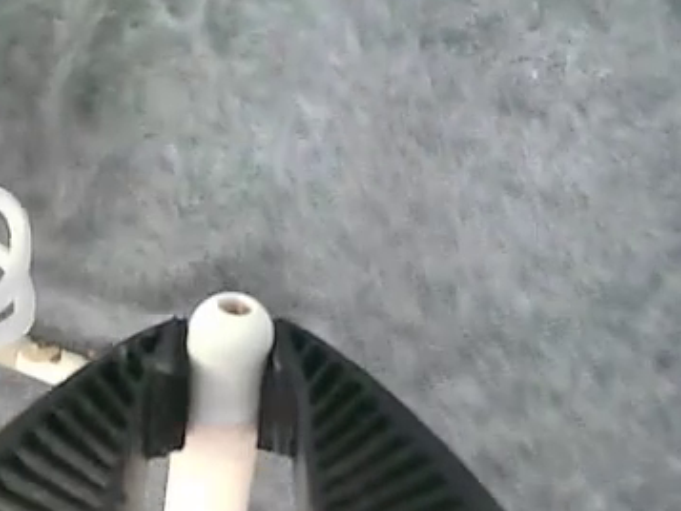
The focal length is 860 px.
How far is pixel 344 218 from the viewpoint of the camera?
248 millimetres

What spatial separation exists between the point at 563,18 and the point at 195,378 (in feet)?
0.52

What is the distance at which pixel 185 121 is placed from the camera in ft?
0.79

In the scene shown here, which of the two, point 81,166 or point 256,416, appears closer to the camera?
point 256,416

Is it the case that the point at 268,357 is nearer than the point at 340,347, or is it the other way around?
the point at 268,357

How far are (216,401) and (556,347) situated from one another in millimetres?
155

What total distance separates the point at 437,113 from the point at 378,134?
0.02 metres

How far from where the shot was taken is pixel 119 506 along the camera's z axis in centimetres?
9.6

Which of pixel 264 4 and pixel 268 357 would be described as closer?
pixel 268 357

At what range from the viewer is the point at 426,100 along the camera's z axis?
238 millimetres

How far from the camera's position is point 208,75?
23.6 cm

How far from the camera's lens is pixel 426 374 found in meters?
0.26

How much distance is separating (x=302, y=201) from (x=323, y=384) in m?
0.13

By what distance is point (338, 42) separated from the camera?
234 mm

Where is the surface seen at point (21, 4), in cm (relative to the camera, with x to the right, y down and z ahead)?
(-8.8, -7.0, 23.1)

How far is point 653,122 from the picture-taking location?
0.788 feet

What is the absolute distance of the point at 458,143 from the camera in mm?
242

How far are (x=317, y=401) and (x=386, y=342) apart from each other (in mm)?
144

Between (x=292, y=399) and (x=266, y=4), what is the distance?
14.3 centimetres

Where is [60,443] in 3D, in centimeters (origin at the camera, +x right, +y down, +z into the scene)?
(-3.3, 2.2, 10.1)

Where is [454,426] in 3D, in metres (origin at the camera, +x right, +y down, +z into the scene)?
(0.034, 0.051, 0.266)
